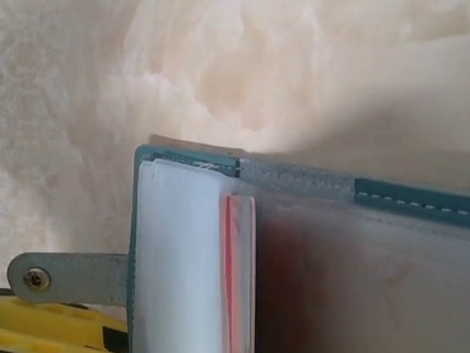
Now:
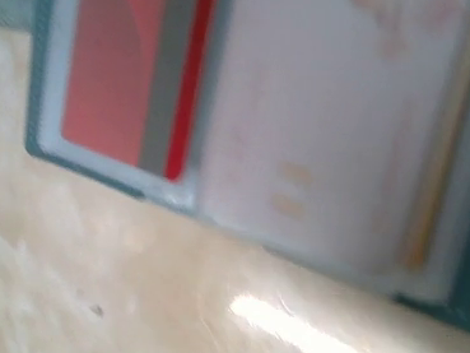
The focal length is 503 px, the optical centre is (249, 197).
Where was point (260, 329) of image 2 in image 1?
out of view
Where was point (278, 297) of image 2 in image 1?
out of view
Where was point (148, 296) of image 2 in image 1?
out of view
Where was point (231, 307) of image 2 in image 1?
out of view
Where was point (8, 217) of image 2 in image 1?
out of view
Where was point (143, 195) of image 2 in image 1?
out of view
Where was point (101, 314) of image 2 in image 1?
out of view
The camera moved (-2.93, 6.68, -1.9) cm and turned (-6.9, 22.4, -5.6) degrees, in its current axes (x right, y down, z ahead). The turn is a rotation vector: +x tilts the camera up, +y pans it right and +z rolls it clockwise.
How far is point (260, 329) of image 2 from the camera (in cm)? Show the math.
Same point in image 1: out of view, so can't triangulate
Depth ≈ 13.7 cm
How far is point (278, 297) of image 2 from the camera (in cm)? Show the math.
Same point in image 1: out of view, so can't triangulate
Depth ≈ 13.4 cm
